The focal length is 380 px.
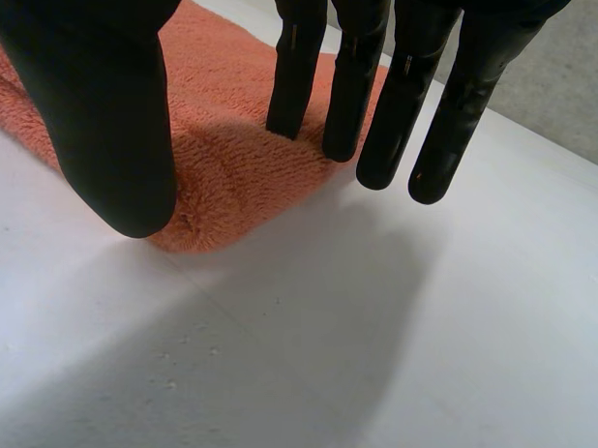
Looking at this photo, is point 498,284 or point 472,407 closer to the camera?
point 472,407

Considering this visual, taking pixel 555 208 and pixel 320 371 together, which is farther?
pixel 555 208

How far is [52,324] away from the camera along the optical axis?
0.465 ft

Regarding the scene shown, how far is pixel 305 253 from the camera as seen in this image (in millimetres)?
205

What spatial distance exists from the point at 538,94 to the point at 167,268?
1.750ft

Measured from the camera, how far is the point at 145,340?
148mm

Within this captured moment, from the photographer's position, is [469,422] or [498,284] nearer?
[469,422]

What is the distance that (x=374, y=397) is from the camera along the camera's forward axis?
16.1 centimetres

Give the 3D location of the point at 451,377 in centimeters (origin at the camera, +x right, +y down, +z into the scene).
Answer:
(7.2, 7.2, 17.9)

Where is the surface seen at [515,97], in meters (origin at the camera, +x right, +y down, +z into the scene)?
(0.295, -0.173, 0.513)

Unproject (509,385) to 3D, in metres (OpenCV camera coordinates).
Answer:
(0.102, 0.079, 0.185)

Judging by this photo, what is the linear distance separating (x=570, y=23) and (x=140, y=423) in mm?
592

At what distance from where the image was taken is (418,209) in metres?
0.266

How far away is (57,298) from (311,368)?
0.105m

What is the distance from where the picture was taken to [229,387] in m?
0.145

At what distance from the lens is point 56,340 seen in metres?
0.139

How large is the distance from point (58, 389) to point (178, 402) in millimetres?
40

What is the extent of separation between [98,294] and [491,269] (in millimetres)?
226

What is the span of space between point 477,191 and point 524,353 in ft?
0.492

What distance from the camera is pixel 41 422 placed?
0.399 ft

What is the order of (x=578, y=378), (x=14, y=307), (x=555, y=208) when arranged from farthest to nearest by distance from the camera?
(x=555, y=208) > (x=578, y=378) > (x=14, y=307)

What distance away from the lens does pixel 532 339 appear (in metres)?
0.213

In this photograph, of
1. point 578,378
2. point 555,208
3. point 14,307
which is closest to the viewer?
point 14,307
